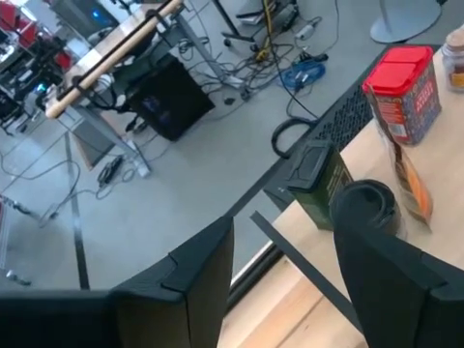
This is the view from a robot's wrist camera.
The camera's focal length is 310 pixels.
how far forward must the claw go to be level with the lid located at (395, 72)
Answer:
I'd say 223 millimetres.
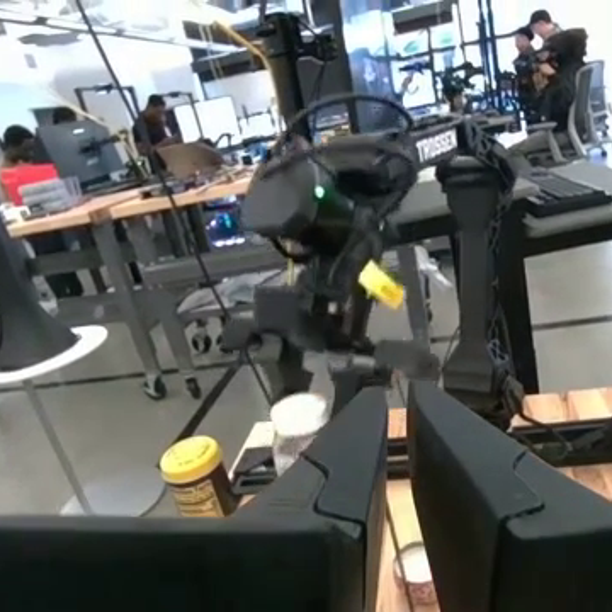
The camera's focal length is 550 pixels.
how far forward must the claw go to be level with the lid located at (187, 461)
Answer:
I'd say 286 millimetres.
